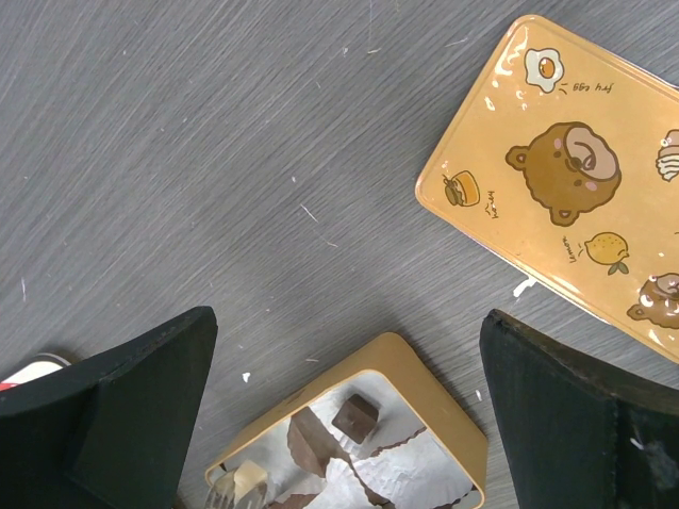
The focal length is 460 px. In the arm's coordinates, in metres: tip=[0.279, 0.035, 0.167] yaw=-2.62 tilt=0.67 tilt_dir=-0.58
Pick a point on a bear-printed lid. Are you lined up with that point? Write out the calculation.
Bear-printed lid: pixel (642, 246)
Going straight down, the gripper lands at: (430, 224)
Gap right in the picture ~ 0.116 m
Gap up in the picture ~ -0.002 m
Picture right, in the arm's axes = (cos(yaw), sin(yaw)) = (cos(-2.62), sin(-2.62)) = (-0.867, -0.498)
Picture up, in the arm's axes = (-sin(yaw), cos(yaw)) = (0.498, -0.867)
Move = gap right * picture right + gap up * picture up = 0.116 * (-0.867, -0.498) + (-0.002) * (0.498, -0.867) = (-0.102, -0.056) m
New position = tip + move = (0.279, 0.035) + (-0.102, -0.056) = (0.177, -0.021) m
Length of the move = sqrt((-0.102)**2 + (-0.056)**2) = 0.116 m
Lined up (within 0.02 m)? 0.116 >= 0.02, so no
